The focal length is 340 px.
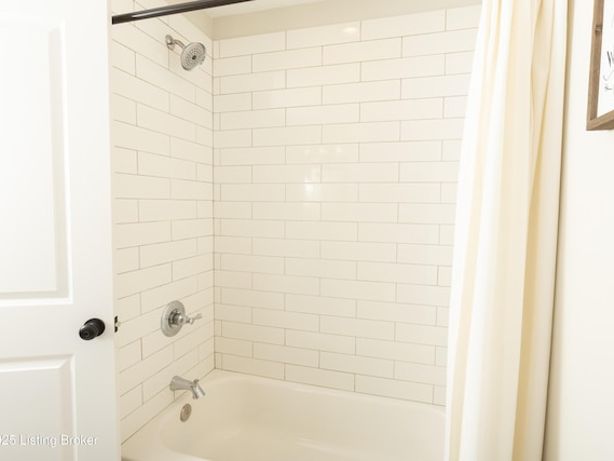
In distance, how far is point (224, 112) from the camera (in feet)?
6.67

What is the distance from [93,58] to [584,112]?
137cm

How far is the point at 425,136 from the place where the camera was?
5.56ft

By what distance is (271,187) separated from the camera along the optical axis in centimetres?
197

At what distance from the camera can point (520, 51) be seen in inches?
34.5

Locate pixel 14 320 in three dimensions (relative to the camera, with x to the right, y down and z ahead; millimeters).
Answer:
(-895, 275, 1099)

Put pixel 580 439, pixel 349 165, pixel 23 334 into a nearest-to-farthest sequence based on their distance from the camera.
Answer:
pixel 580 439 < pixel 23 334 < pixel 349 165

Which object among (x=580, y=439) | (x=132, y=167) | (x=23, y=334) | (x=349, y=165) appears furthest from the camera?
(x=349, y=165)

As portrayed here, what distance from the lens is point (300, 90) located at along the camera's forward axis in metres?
1.88

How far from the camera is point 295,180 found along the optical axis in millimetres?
1919

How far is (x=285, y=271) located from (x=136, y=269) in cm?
76

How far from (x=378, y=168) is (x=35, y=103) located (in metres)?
1.38

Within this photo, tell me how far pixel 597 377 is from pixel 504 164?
53 cm

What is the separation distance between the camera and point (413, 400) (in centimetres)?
180

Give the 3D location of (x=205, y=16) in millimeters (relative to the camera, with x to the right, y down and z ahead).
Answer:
(-567, -1201, 1966)

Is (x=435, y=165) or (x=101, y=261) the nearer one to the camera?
(x=101, y=261)

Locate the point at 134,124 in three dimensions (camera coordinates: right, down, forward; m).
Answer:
(-0.74, -0.45, 1.51)

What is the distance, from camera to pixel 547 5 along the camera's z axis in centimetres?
89

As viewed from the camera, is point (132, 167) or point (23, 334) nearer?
point (23, 334)

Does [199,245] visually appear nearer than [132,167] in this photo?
No

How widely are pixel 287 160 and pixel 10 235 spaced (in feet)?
4.01

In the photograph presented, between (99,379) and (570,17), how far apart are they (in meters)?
1.73

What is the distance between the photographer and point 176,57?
1744 millimetres
